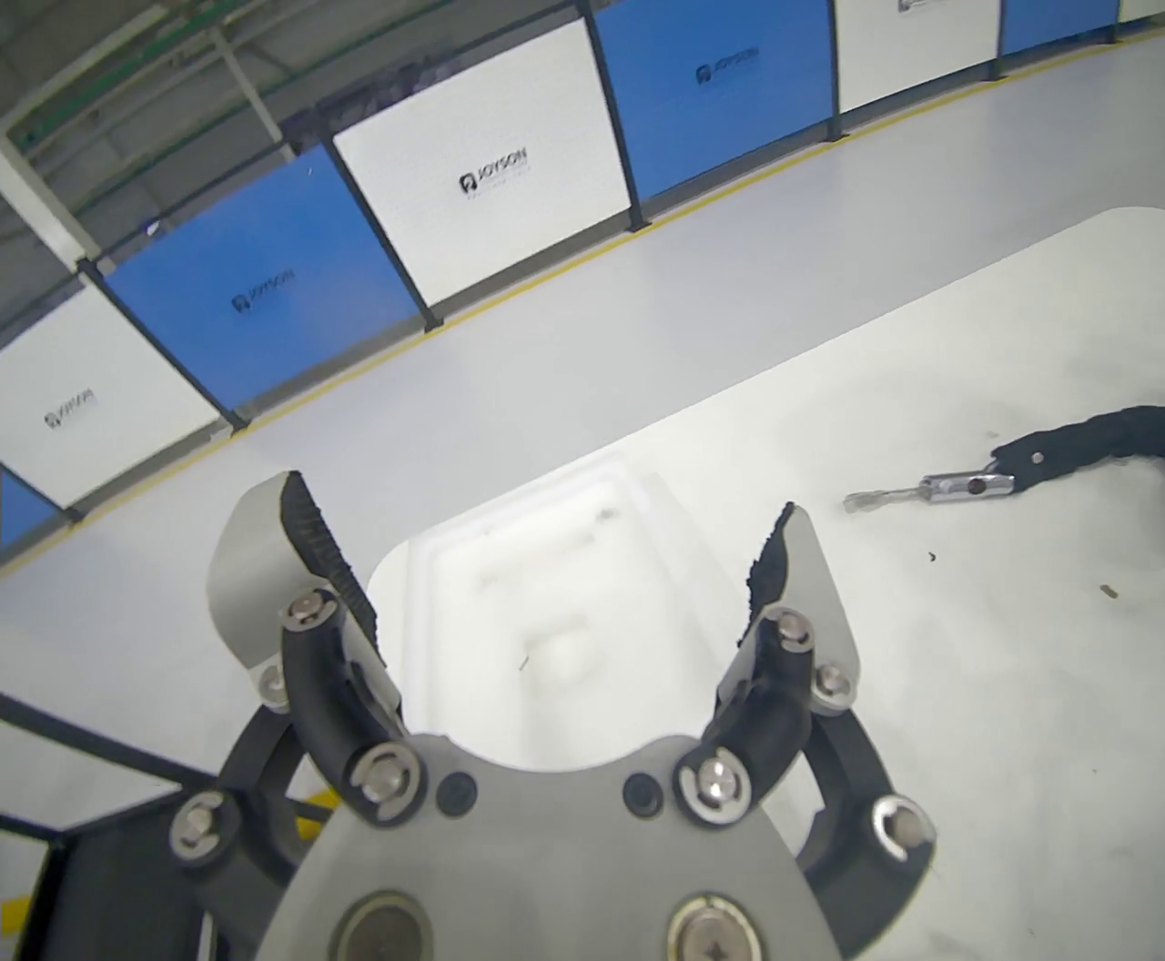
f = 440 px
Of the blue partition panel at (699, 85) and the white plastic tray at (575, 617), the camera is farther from the blue partition panel.
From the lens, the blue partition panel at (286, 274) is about 2.36 metres away.
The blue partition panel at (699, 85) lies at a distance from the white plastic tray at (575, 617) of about 3.14 metres.
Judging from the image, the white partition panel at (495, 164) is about 1.35 metres long.
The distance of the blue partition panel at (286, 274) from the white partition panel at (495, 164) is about 1.31 metres.
